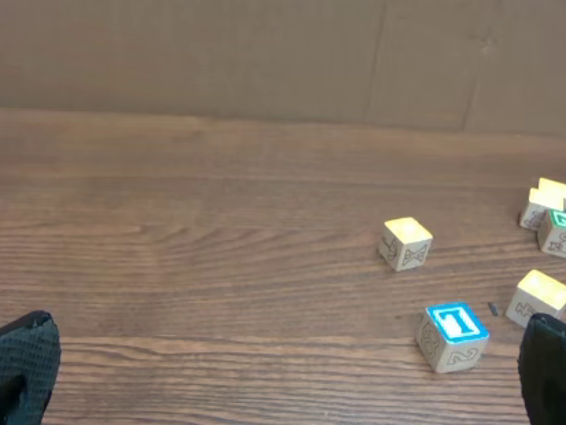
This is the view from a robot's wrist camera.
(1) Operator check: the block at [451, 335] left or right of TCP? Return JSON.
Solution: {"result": "right"}
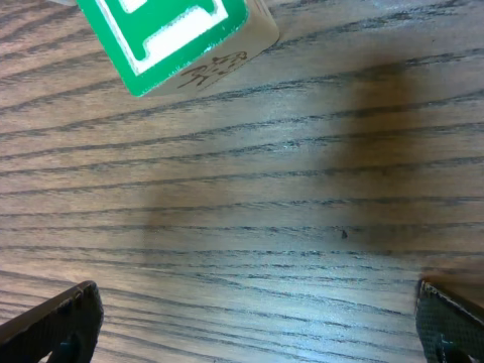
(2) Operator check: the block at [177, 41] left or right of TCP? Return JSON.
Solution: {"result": "left"}
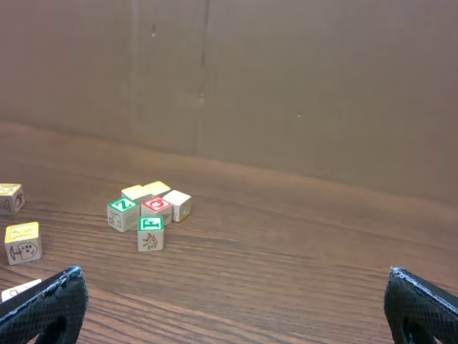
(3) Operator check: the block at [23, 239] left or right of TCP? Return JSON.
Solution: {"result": "left"}
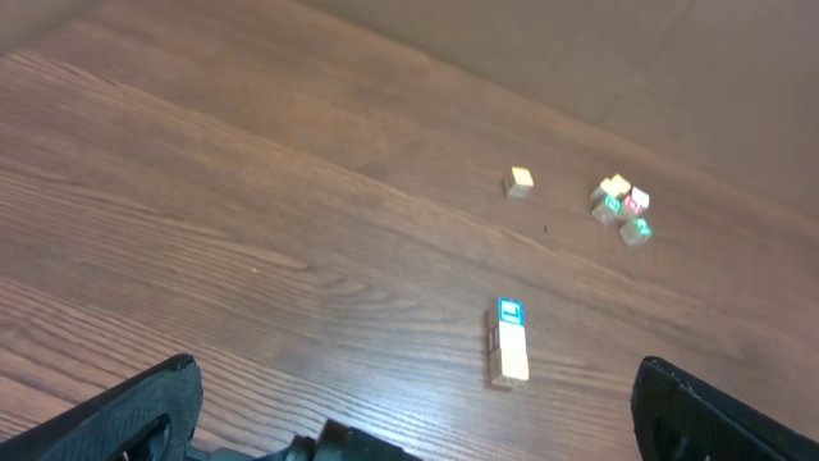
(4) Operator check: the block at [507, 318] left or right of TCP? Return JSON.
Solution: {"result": "right"}
